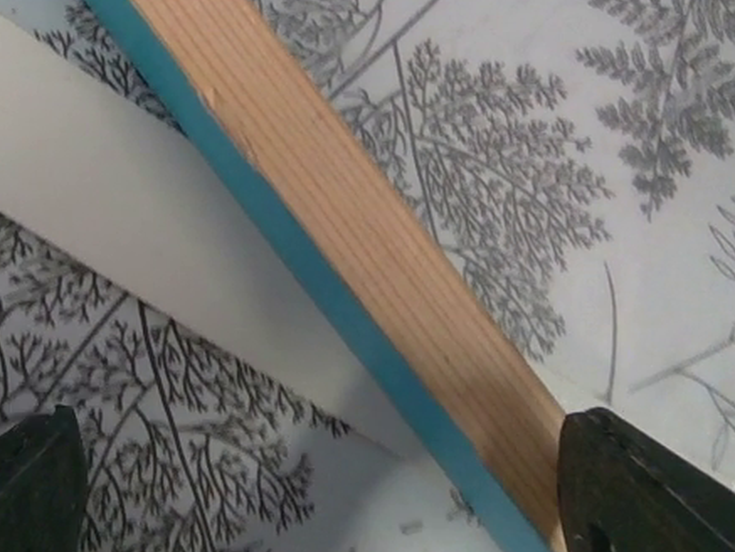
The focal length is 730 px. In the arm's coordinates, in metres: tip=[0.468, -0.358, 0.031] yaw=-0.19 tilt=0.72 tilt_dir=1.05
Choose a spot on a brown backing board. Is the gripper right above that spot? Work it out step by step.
Brown backing board: pixel (283, 127)
Where the gripper would land: (288, 439)
Gap right in the image: about -0.004 m
Gap up in the image: about 0.045 m
Image right, in the arm's axes = (cos(yaw), sin(yaw)) = (cos(-0.19), sin(-0.19)) = (0.982, -0.189)
Image up, in the arm's axes = (-sin(yaw), cos(yaw)) = (0.189, 0.982)
Move = gap right * image right + gap up * image up = -0.004 * (0.982, -0.189) + 0.045 * (0.189, 0.982) = (0.005, 0.045) m
Target = tip + move = (0.468, -0.358) + (0.005, 0.045) = (0.473, -0.313) m
Length of the move = sqrt(0.005^2 + 0.045^2) = 0.045 m
Lined up (within 0.02 m)? 0.045 >= 0.02, so no
